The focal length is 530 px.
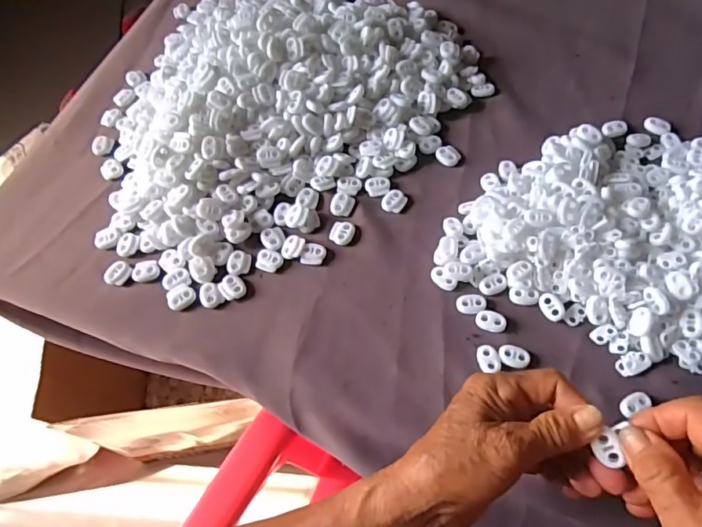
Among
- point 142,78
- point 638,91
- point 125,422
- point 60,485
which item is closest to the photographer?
point 638,91

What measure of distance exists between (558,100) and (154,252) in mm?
400

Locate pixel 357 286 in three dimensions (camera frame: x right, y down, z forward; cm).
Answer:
(0.5, 1.8, 43.1)

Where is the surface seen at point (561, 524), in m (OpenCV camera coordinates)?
(0.155, 0.191, 0.386)

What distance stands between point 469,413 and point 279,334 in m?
0.178

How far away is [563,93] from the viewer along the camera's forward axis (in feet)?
1.673

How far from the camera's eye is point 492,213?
42.7 centimetres

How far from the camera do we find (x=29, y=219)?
0.481 meters

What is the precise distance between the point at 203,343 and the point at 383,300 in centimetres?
14.7

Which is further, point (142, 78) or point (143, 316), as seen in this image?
point (142, 78)

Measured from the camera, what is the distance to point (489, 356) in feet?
1.279

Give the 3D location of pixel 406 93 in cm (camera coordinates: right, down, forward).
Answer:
(5.3, -16.1, 50.0)

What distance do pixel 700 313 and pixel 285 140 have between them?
36.3 centimetres

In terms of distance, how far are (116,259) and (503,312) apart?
1.060 feet

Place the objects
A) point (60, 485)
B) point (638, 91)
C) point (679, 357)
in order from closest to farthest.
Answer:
point (679, 357)
point (638, 91)
point (60, 485)

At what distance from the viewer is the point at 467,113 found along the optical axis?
51.0cm

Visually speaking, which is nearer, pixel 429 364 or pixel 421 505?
pixel 421 505

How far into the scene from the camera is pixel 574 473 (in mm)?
296

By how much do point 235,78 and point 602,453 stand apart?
419 mm

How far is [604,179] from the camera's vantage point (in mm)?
447

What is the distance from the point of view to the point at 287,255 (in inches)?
17.50

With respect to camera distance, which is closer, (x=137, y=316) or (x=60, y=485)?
(x=137, y=316)

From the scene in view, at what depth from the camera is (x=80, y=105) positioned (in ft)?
1.779
